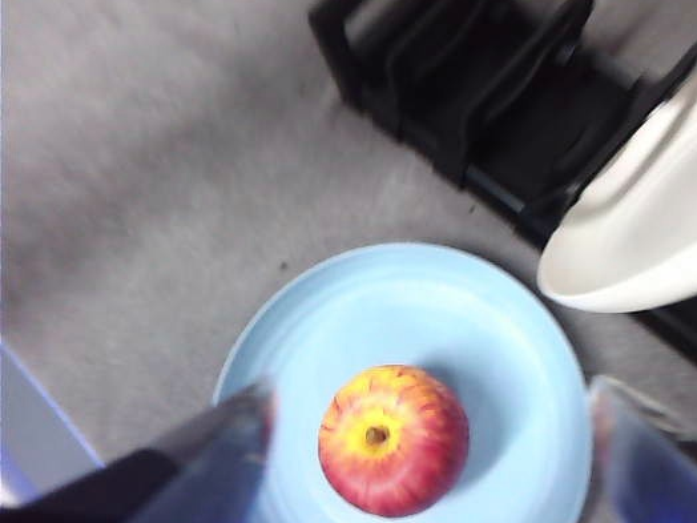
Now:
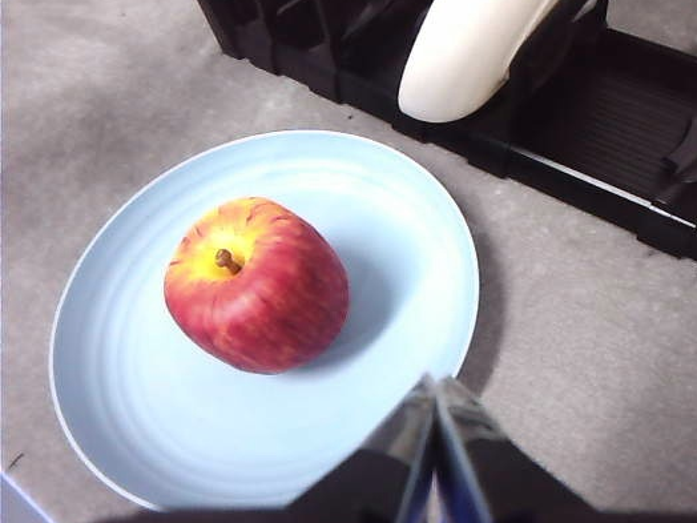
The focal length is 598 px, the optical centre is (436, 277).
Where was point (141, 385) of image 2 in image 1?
[280, 479]
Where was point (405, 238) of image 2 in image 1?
[519, 368]
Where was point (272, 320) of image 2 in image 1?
[413, 504]
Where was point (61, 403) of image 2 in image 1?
hidden
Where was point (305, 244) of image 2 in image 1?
[446, 435]
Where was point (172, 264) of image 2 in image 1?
[324, 428]
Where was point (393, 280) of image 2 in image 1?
[505, 413]
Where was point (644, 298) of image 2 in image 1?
out of view
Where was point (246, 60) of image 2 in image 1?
[368, 116]
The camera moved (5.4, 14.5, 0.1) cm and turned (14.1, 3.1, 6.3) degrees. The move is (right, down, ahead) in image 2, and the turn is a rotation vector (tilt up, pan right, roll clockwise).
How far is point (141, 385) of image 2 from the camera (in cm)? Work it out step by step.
Match in image 1: (280, 479)
Lens distortion: small
Corrected for the turn = (280, 479) rotated by (-14.1, -3.1, -6.3) degrees = (257, 688)
Parallax in y = 688 - 385 = 303 px
Pixels from centre = 688 - 277 = 411 px
Depth = (focal length * move down - pixels from centre * move ahead) / parallax = (598 * 14.5 - 411 * 0.1) / 303 = (8671 - 41.1) / 303 = 8629.9 / 303 = 28.5 cm
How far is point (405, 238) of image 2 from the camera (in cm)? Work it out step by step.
Match in image 1: (519, 368)
Lens distortion: small
Corrected for the turn = (519, 368) rotated by (-14.1, -3.1, -6.3) degrees = (509, 517)
Parallax in y = 517 - 238 = 279 px
Pixels from centre = 517 - 277 = 240 px
Depth = (focal length * move down - pixels from centre * move ahead) / parallax = (598 * 14.5 - 240 * 0.1) / 279 = (8671 - 24) / 279 = 8647 / 279 = 31.0 cm
